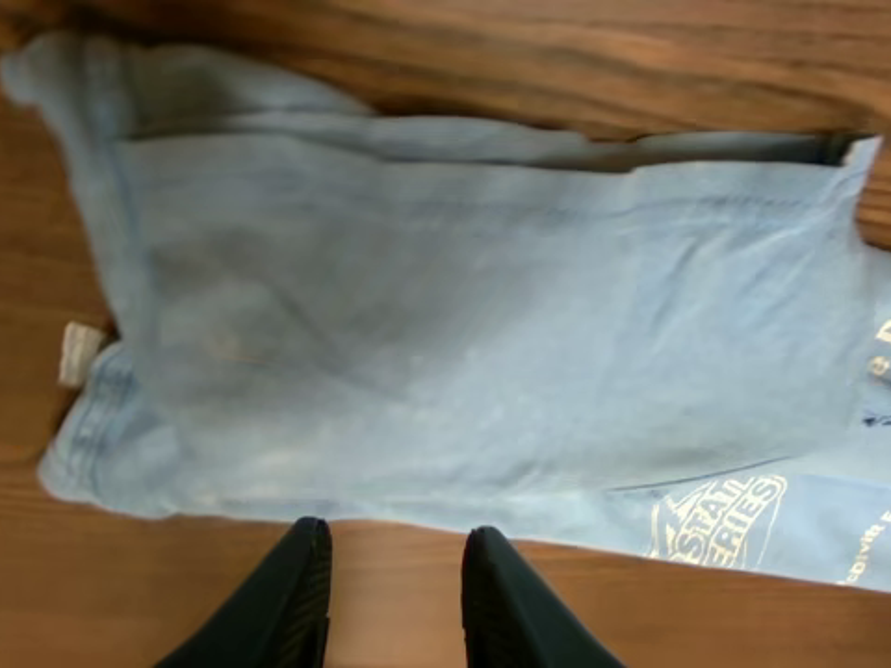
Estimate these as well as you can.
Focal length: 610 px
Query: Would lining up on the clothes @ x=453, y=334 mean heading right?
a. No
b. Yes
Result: b. Yes
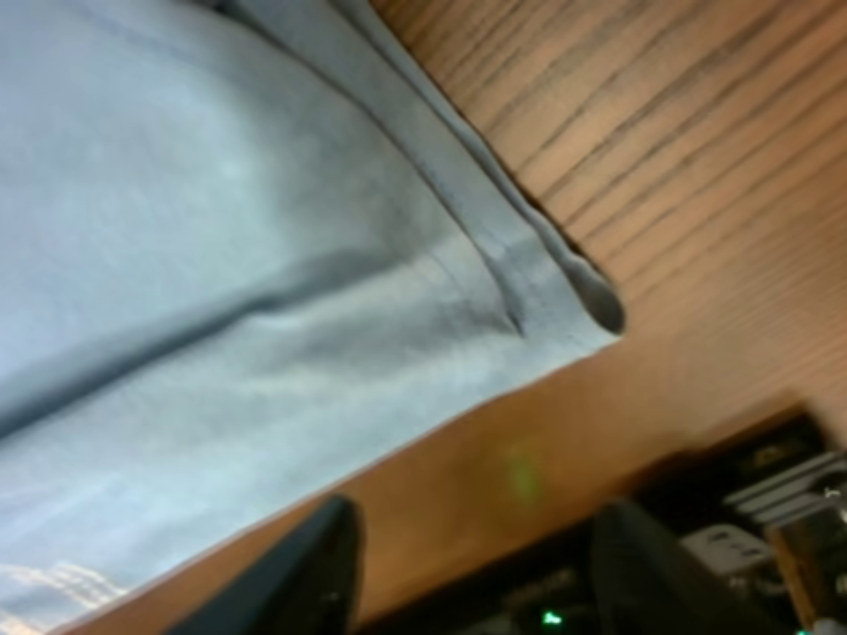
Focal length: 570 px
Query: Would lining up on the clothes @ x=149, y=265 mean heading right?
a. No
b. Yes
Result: a. No
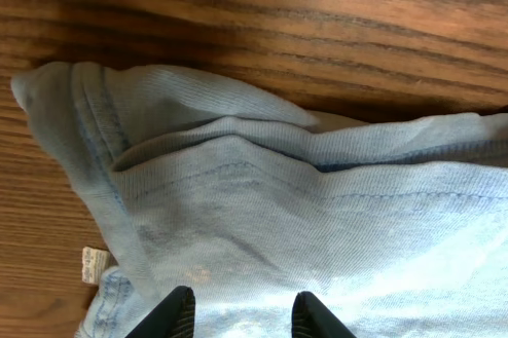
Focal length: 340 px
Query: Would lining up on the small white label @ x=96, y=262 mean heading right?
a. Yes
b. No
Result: b. No
